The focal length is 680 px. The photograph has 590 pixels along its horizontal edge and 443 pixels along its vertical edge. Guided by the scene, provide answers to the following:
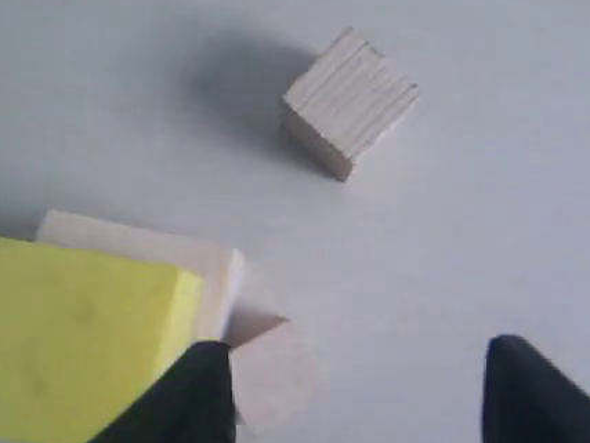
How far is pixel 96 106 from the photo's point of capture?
0.371 meters

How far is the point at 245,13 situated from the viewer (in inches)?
14.93

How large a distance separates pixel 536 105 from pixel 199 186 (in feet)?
0.634

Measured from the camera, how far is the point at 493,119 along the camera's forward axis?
14.73 inches

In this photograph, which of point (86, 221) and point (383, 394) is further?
point (383, 394)

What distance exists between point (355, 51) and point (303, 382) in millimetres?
159

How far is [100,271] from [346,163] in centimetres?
14.3

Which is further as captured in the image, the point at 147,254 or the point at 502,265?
the point at 502,265

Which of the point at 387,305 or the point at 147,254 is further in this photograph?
the point at 387,305

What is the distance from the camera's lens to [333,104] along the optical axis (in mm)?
323

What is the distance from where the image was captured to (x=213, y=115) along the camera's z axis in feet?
1.221

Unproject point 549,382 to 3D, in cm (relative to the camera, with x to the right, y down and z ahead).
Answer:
(3.6, 2.3, 9.6)

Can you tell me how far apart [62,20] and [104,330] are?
0.222 meters

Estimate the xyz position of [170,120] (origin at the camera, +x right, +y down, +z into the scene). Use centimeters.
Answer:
(-6.6, -5.4, 37.1)

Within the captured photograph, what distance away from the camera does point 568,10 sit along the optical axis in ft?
1.254

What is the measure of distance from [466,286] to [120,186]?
0.627 ft

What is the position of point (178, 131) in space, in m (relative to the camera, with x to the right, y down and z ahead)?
(-0.062, -0.048, 0.371)

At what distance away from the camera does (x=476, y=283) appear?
364mm

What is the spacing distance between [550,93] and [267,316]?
0.202 metres

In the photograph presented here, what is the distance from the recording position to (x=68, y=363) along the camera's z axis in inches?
8.62

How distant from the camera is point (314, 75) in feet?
1.065
